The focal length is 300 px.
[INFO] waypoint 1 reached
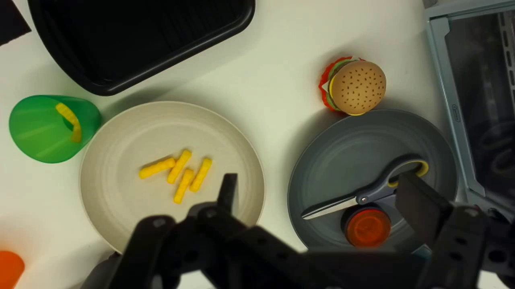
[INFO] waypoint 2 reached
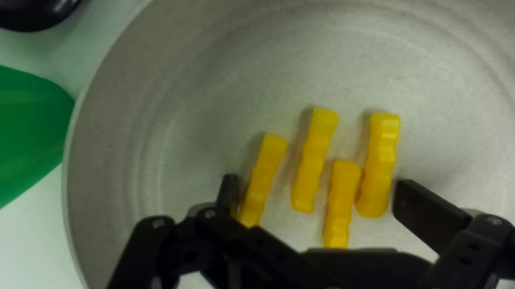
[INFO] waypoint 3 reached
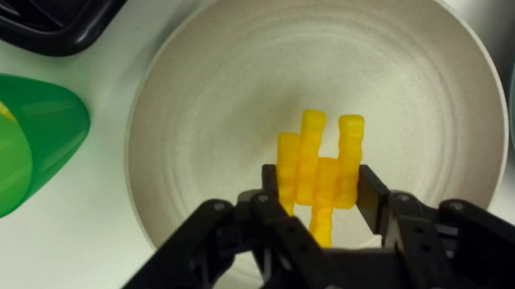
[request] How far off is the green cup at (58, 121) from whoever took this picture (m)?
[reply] 0.166 m
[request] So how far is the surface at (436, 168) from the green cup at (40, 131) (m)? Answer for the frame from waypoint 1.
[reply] 0.540 m
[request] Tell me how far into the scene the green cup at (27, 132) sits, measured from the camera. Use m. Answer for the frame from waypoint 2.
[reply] 0.117 m
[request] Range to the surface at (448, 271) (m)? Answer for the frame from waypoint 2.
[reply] 0.077 m
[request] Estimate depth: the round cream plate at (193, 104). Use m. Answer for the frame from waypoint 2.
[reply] 0.148 m
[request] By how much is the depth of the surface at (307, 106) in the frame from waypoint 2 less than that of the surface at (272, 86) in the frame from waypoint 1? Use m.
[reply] 0.258 m
